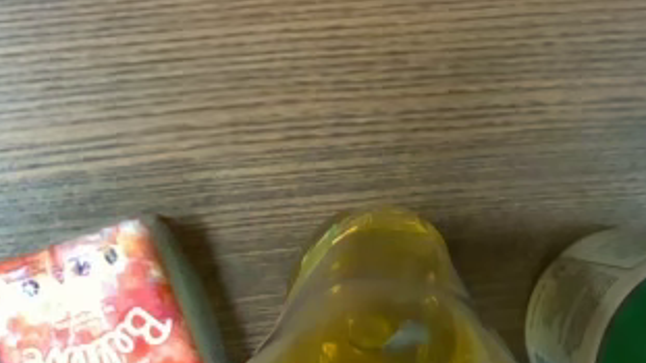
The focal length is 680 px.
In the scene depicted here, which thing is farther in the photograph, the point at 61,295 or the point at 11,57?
the point at 11,57

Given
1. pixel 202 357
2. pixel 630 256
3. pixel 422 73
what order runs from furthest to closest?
pixel 422 73 > pixel 202 357 > pixel 630 256

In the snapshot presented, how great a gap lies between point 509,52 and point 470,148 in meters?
0.034

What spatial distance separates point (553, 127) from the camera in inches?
8.81

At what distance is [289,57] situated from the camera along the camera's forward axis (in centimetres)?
22.1

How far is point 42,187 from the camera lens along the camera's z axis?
0.722 feet

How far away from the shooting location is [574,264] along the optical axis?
0.201 meters

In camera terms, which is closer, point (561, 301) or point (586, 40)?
point (561, 301)

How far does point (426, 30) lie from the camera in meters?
0.222

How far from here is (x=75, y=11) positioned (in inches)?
8.64

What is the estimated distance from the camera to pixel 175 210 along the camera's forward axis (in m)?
0.221

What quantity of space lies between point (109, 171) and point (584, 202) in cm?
15.7

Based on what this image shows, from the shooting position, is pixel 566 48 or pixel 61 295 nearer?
pixel 61 295

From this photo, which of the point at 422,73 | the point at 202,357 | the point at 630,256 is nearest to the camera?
the point at 630,256

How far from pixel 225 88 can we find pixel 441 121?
0.070m

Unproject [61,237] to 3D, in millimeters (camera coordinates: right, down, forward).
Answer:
(-82, 18, 220)

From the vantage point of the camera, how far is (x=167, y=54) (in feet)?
0.722

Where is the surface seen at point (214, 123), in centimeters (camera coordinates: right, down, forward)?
(-3.4, -1.8, 22.1)

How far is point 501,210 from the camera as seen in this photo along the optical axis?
0.734ft

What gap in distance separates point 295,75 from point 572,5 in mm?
94

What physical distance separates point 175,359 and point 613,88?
166 mm

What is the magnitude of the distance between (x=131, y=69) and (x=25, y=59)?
32mm

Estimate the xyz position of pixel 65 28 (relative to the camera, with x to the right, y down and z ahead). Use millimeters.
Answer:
(-78, -46, 220)
